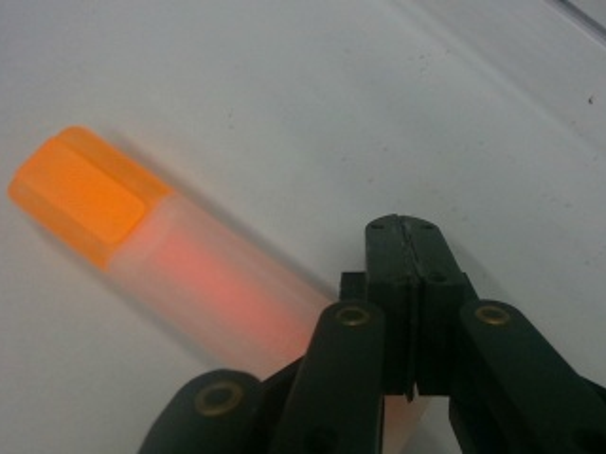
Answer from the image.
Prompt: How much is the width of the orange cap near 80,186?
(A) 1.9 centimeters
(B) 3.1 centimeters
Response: (B)

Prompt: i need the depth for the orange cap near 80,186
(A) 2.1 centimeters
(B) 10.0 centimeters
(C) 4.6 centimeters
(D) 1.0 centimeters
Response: (B)

